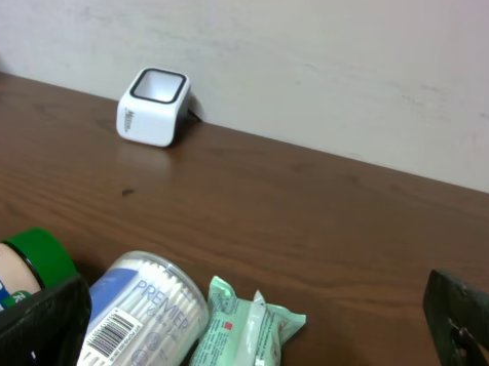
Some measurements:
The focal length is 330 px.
If the white cube scanner near column 152, row 110 were perfectly sharp in this shot, would any blur on the mint wipes pack near column 252, row 326 come from it being in front of the focus or behind the focus? in front of the focus
Looking from the bottom of the picture upward, is the mint wipes pack near column 252, row 326 seen later than the white cube scanner near column 152, row 110? no
Suppose you stand behind the camera facing the same way. Which shoulder, left or right, is the white cube scanner near column 152, row 110 farther from? right
If a ripple spread out evenly in all directions from the camera, which object would it pass second, the white cube scanner near column 152, row 110 or the mint wipes pack near column 252, row 326? the white cube scanner
Should a gripper that must stay clear of the white cube scanner near column 152, row 110 avoid moving left from the mint wipes pack near column 252, row 326, as seen by the camera? yes
